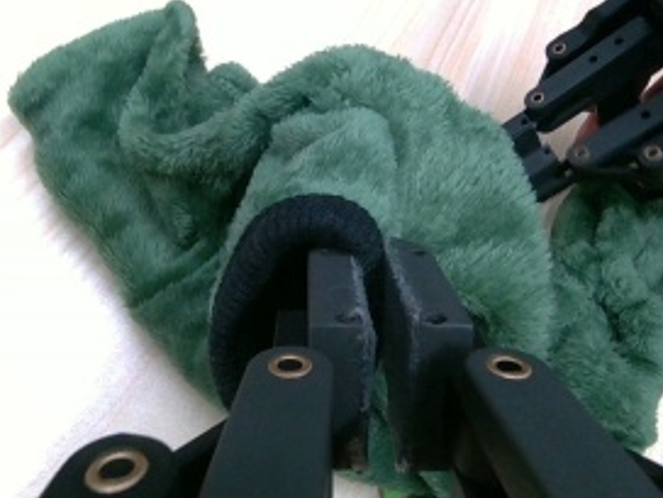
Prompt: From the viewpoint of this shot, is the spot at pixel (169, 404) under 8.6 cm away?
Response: No

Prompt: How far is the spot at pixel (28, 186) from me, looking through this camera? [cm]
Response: ~19.3 cm

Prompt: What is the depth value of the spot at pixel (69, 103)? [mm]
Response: ~186 mm

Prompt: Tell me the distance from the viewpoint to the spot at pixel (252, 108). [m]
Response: ~0.164 m

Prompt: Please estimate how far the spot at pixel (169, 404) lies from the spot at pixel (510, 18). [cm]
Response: ~28.4 cm

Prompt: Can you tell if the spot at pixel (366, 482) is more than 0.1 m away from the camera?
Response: Yes

